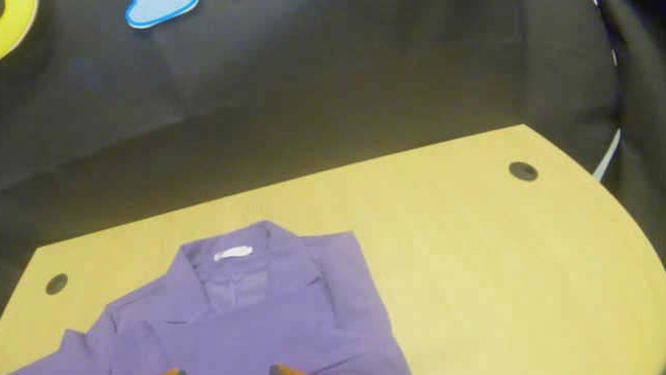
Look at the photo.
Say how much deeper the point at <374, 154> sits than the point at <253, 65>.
Approximately 5.9 inches.
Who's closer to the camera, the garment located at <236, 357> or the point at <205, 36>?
The garment located at <236, 357>.
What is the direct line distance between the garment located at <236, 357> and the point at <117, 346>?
Approximately 6.7 inches.
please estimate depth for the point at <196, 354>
Approximately 11.5 inches.
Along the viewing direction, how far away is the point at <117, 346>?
Approximately 11.8 inches.
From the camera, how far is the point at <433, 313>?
Approximately 13.2 inches.
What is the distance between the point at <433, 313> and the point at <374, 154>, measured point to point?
Approximately 13.6 inches.
